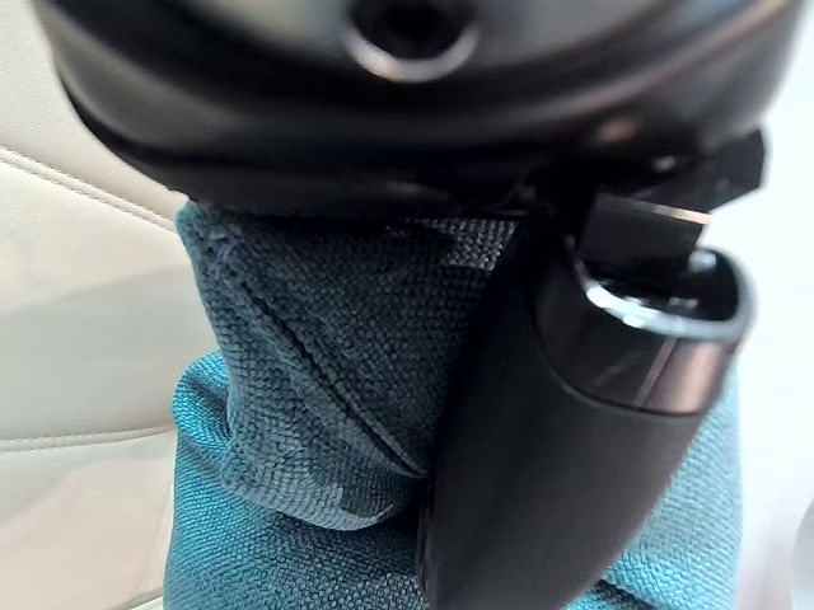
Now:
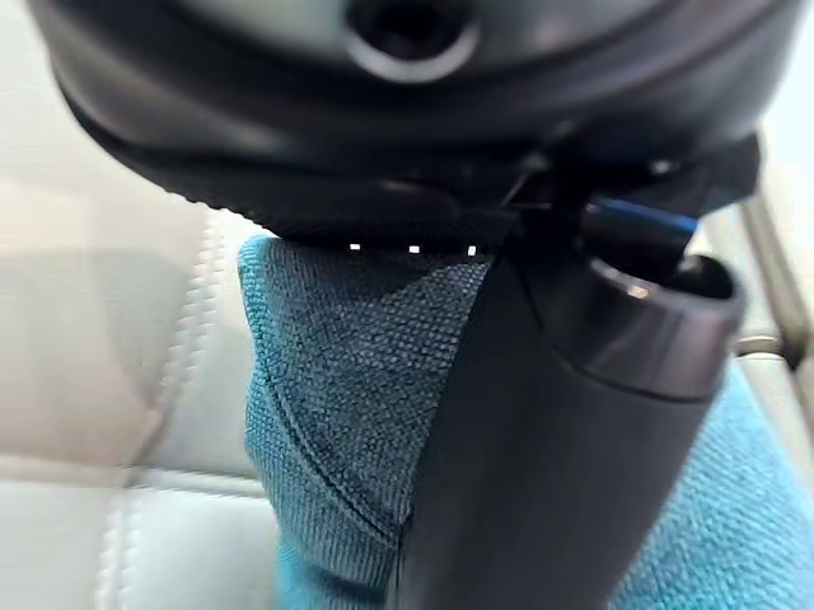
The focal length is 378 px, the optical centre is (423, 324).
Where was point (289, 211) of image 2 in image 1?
on the gripper
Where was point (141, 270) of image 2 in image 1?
hidden
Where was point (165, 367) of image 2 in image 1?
hidden
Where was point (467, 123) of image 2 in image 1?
on the gripper
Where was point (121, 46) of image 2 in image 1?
on the gripper
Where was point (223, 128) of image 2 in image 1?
on the gripper
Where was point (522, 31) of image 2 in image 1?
on the gripper
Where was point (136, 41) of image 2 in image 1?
on the gripper
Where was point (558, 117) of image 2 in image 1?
on the gripper
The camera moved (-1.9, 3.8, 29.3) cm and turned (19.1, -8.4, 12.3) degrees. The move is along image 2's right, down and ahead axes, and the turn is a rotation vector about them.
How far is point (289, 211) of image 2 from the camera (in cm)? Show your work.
In image 1: it moves with the camera, so can't triangulate
Depth ≈ 6.4 cm
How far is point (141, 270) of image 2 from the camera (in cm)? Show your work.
In image 1: hidden, so can't triangulate
Depth ≈ 14.6 cm
